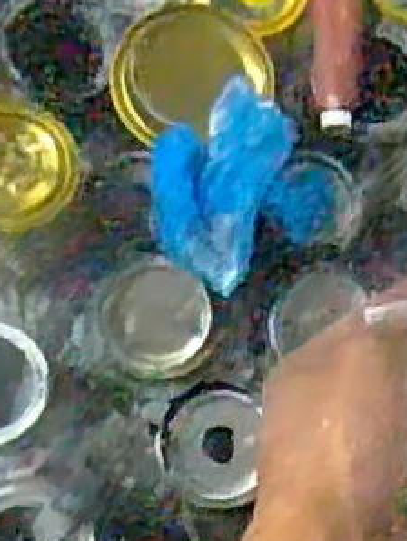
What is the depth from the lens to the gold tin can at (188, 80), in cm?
69.6
